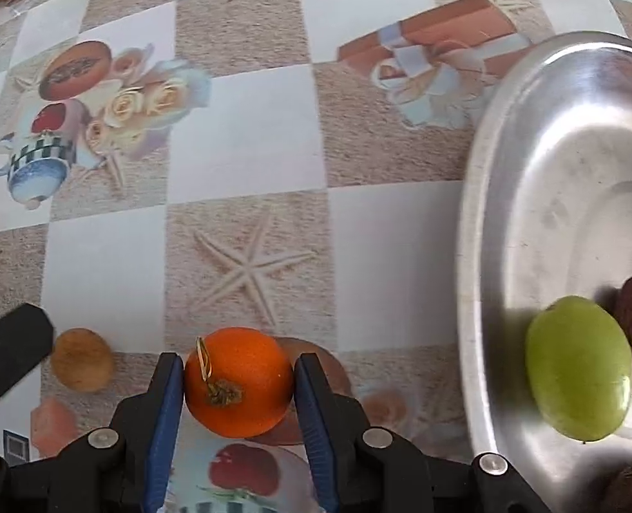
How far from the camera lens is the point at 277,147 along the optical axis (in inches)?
6.03

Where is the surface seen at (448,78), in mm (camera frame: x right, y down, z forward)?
(60, -75, 153)

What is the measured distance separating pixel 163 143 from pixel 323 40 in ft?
0.282

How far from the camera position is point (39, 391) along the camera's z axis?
137 millimetres

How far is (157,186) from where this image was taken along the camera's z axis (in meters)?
0.154

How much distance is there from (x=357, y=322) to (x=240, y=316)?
1.65 inches

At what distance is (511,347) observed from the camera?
5.03 inches

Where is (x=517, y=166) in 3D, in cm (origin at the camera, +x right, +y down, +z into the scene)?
(7.7, -3.3, 13.3)

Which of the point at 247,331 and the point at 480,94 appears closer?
the point at 247,331

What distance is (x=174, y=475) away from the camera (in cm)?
12.6

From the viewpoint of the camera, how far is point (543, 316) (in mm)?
114

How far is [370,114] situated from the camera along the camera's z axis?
0.153 metres

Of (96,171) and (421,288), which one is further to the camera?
(96,171)

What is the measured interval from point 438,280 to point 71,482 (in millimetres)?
126

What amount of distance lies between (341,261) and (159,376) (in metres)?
0.075

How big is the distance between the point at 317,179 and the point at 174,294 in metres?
0.070

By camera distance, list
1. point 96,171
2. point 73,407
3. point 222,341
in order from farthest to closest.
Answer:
1. point 96,171
2. point 73,407
3. point 222,341

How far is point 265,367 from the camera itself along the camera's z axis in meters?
0.110

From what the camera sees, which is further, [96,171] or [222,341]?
[96,171]

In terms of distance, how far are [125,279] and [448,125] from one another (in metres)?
0.146

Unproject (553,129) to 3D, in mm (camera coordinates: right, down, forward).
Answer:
(103, -52, 139)

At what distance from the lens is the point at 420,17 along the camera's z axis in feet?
0.518

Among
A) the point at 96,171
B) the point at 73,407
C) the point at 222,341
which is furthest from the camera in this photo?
the point at 96,171
